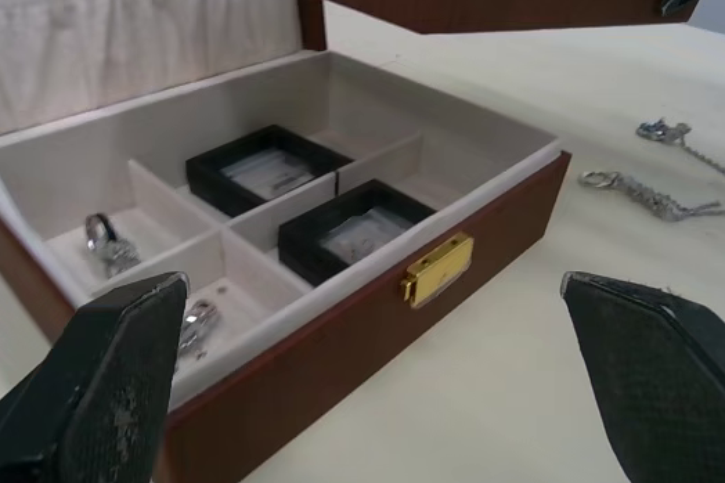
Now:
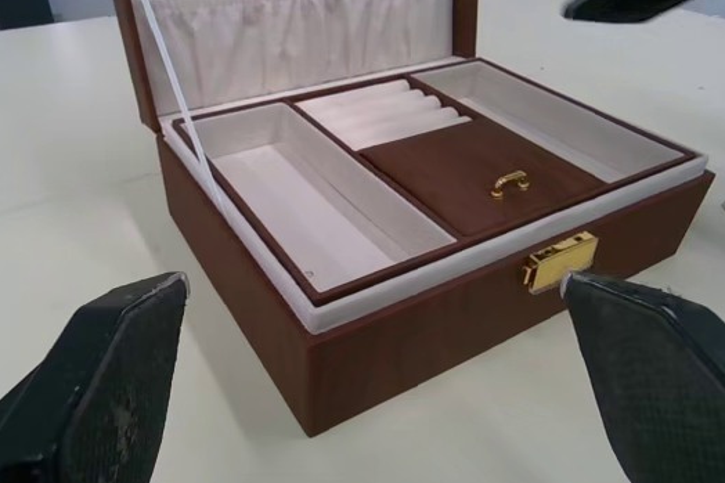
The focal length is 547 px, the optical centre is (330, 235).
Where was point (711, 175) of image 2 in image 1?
[568, 155]
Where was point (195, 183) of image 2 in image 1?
[5, 229]
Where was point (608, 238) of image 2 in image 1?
[481, 235]
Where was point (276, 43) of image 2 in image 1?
[98, 48]
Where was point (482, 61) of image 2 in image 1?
[334, 54]
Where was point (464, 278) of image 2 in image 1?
[338, 308]
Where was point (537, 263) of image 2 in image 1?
[416, 276]
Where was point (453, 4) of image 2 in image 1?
out of view
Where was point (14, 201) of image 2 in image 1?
out of view
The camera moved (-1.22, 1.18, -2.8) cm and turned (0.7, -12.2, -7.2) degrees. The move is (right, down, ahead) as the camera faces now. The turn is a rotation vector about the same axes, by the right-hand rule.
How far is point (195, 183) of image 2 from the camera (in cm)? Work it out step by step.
Same point in image 1: (5, 229)
Lens distortion: small
With the camera's turn undone = (5, 229) rotated by (-0.7, 12.2, 7.2) degrees = (149, 206)
Parallax in x = 149 - 195 = -46 px
Pixels from centre = 149 - 330 = -181 px
Depth = (focal length × move right - pixels from centre × move ahead) / parallax = (547 × (-1.22) - (-181) × (-2.8)) / (-46) = (-667.34 - 506.8) / (-46) = -1174.14 / (-46) = 25.5 cm
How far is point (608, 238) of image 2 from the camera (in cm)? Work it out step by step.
Same point in image 1: (481, 235)
Lens distortion: small
With the camera's turn undone = (481, 235) rotated by (-0.7, 12.2, 7.2) degrees = (614, 270)
Parallax in y = 270 - 238 = 32 px
Pixels from centre = 270 - 235 = 35 px
Depth = (focal length × move down - pixels from centre × move ahead) / parallax = (547 × 1.18 - 35 × (-2.8)) / 32 = (645.46 - (-98)) / 32 = 743.46 / 32 = 23.2 cm
